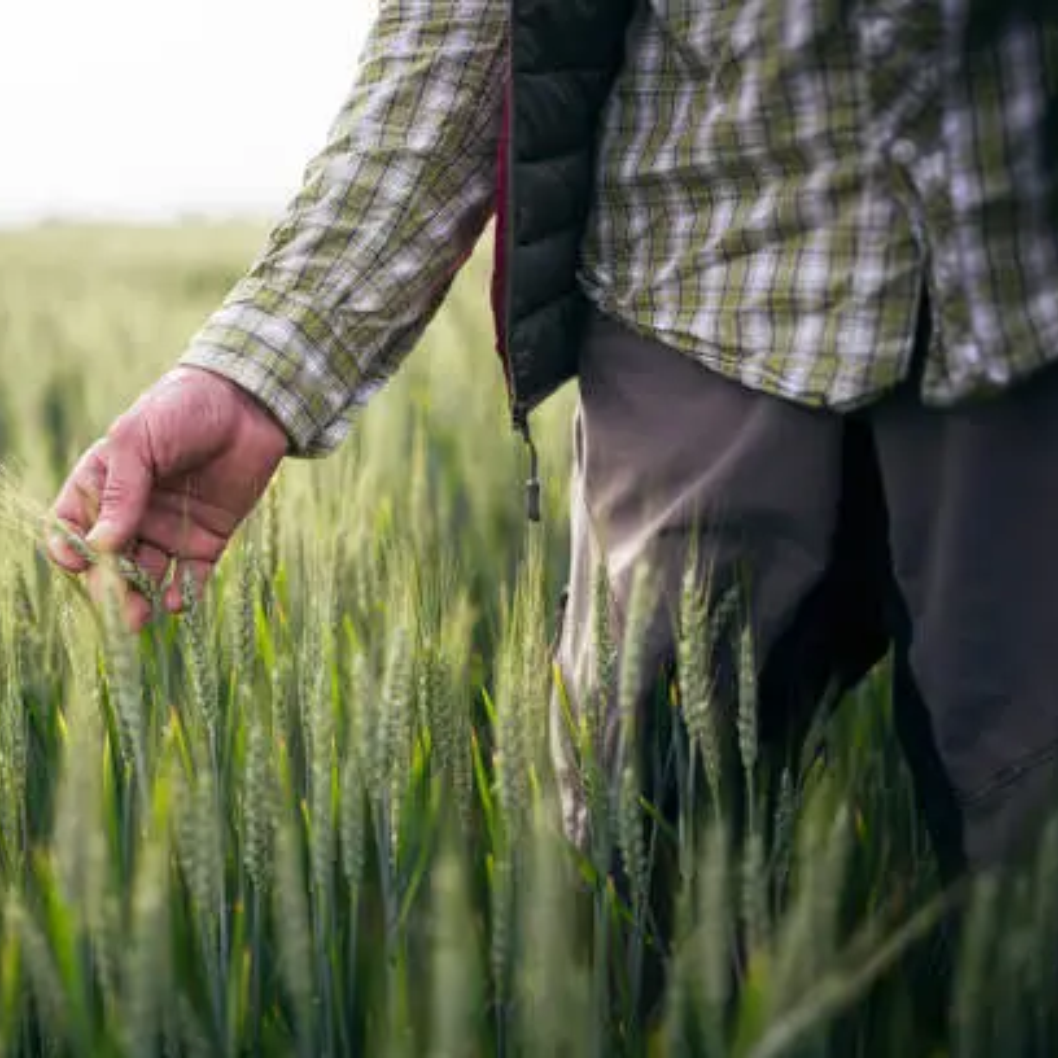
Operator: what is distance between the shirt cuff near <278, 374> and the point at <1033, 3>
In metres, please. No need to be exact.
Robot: 0.46 metres.
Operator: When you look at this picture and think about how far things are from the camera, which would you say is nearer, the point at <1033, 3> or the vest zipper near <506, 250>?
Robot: The point at <1033, 3>.
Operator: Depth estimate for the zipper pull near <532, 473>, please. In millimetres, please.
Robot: 1236 millimetres.
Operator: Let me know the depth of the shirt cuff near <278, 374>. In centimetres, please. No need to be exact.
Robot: 120 centimetres.
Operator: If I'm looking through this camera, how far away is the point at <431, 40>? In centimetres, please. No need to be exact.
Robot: 118 centimetres.
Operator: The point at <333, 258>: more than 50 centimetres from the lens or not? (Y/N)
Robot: Y.
